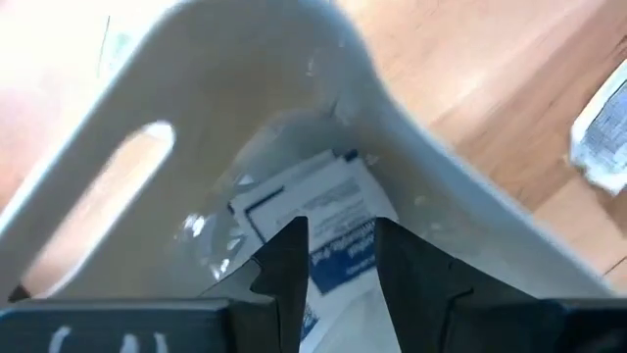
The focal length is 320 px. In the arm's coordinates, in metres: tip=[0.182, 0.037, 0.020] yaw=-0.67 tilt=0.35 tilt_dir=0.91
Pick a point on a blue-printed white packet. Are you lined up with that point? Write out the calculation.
Blue-printed white packet: pixel (338, 196)
Going straight down, the gripper lands at: (340, 224)
Error right in the picture ≈ 0.000 m
Error up in the picture ≈ 0.011 m
Picture right, in the arm's axes = (cos(yaw), sin(yaw)) = (cos(-0.67), sin(-0.67)) = (0.784, -0.621)
Picture up, in the arm's axes = (-sin(yaw), cos(yaw)) = (0.621, 0.784)
Move = error right * picture right + error up * picture up = 0.000 * (0.784, -0.621) + 0.011 * (0.621, 0.784) = (0.007, 0.009) m
Goal = tip + move = (0.182, 0.037) + (0.007, 0.009) = (0.189, 0.046) m
Distance to move = sqrt(0.007^2 + 0.009^2) = 0.011 m
Lined up (within 0.02 m)? 0.011 < 0.02, so yes
